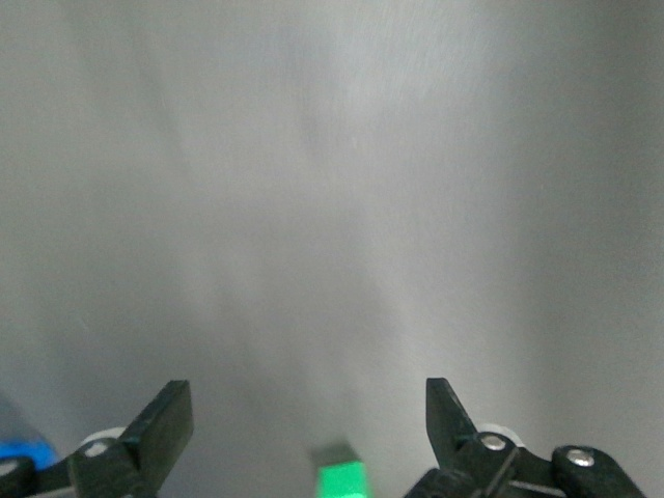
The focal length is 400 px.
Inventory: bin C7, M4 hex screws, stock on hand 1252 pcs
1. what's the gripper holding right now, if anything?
nothing, jaws are open
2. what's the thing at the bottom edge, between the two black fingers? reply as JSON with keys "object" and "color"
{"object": "block", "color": "green"}
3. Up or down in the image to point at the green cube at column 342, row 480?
As shown by the wrist cam, the gripper reaches the green cube at column 342, row 480 in aim by moving down.
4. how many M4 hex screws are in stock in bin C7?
Bin C7 has 1252 pcs of M4 hex screws in stock.
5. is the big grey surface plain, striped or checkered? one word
Plain
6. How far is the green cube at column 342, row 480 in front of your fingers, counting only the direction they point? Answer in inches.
Projected onto the approach axis, the distance from the fingertips to the green cube at column 342, row 480 comes to 5.8 in.
